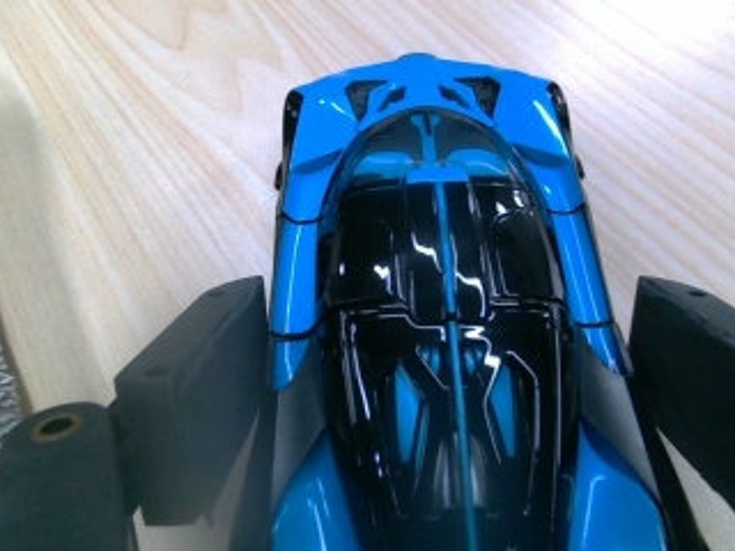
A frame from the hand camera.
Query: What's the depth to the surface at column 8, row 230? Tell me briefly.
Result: 5.4 in from the camera.
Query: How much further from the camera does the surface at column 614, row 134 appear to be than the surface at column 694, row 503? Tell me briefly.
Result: 2.2 in.
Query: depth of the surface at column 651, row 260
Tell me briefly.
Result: The camera is 4.6 in from the surface at column 651, row 260.
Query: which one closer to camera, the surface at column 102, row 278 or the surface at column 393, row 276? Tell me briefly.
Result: The surface at column 393, row 276, by the look of it.
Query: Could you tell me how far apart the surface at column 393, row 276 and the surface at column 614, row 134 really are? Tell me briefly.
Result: They're about 3.8 in apart.
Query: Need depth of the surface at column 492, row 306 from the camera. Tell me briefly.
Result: 3.0 in.
